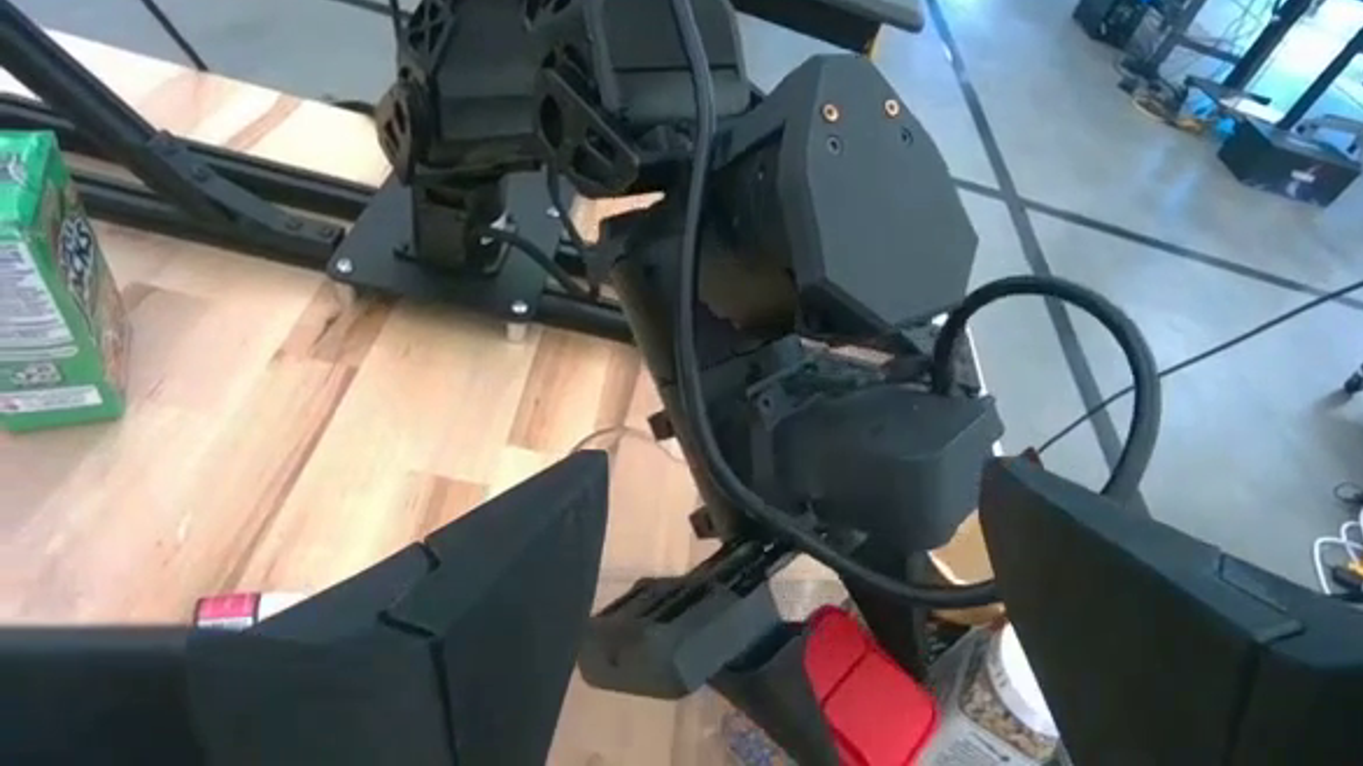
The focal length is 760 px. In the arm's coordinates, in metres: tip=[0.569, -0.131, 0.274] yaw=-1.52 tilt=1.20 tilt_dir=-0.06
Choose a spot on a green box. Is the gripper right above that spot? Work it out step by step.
Green box: pixel (64, 327)
Spot straight below the gripper: below the picture
Error right in the picture ≈ -0.256 m
Error up in the picture ≈ 0.176 m
Picture right, in the arm's axes = (cos(yaw), sin(yaw)) = (cos(-1.52), sin(-1.52)) = (0.051, -0.999)
Picture up, in the arm's axes = (-sin(yaw), cos(yaw)) = (0.999, 0.051)
Move = error right * picture right + error up * picture up = -0.256 * (0.051, -0.999) + 0.176 * (0.999, 0.051) = (0.163, 0.265) m
Goal = tip + move = (0.569, -0.131) + (0.163, 0.265) = (0.732, 0.134) m
Length of the move = sqrt(0.163^2 + 0.265^2) = 0.311 m
Lined up (within 0.02 m)? 0.311 >= 0.02, so no
